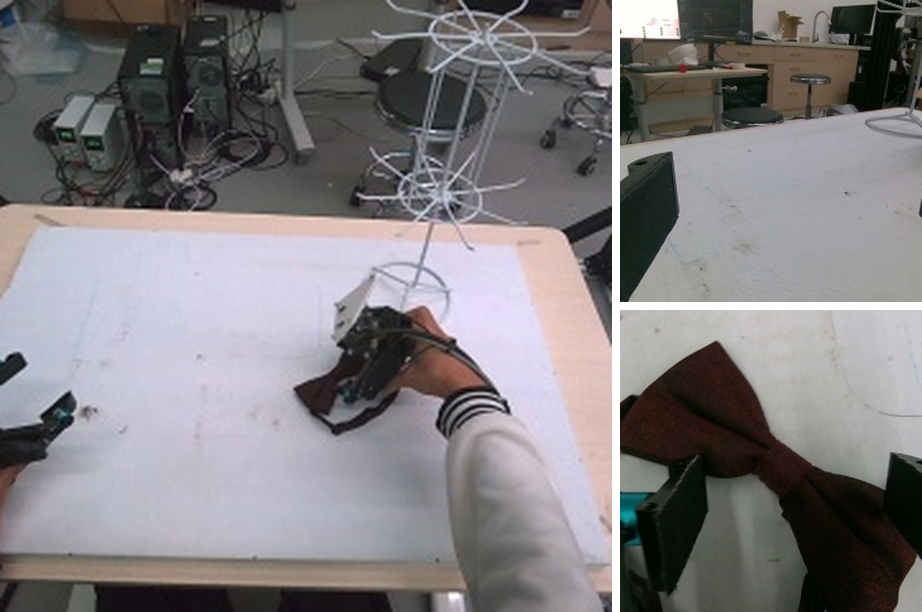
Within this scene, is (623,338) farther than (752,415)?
Yes

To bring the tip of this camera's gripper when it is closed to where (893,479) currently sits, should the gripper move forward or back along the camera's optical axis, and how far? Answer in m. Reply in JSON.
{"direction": "back", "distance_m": 0.024}

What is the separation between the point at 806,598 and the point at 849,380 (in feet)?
0.32

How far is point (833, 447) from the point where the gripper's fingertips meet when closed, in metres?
0.03

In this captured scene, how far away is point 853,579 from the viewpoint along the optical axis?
0.09 meters

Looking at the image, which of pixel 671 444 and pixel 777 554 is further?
pixel 777 554

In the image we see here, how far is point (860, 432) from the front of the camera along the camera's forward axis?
0.404 feet

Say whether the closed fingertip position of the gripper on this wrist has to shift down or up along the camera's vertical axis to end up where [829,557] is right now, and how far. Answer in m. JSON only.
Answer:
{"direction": "down", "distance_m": 0.025}

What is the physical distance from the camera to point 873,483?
12.0cm

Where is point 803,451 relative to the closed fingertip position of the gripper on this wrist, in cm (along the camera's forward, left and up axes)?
(0.7, -0.7, 1.1)

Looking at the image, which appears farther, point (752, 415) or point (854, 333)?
point (854, 333)

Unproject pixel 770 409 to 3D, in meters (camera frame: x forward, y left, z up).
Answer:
(0.120, 0.000, 0.022)

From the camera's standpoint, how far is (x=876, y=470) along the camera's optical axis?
12.1cm

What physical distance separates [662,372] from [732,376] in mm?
33

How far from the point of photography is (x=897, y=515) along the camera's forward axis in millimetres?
87

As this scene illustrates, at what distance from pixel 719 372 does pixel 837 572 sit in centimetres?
8.5

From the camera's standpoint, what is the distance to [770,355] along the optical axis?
12.4 cm

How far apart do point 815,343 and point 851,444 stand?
50mm

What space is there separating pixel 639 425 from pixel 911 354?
0.409 ft

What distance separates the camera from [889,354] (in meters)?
0.13

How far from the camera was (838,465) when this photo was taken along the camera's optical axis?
0.12 m

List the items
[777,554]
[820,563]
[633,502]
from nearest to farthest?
1. [633,502]
2. [820,563]
3. [777,554]

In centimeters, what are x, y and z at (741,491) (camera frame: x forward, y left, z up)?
(11.4, 1.2, -1.3)

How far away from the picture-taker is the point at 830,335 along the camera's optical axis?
5.06 inches

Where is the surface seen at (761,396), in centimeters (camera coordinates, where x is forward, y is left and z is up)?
(12.1, 0.4, 2.9)

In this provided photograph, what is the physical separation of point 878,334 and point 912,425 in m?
0.05

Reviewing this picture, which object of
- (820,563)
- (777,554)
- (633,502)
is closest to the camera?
(633,502)
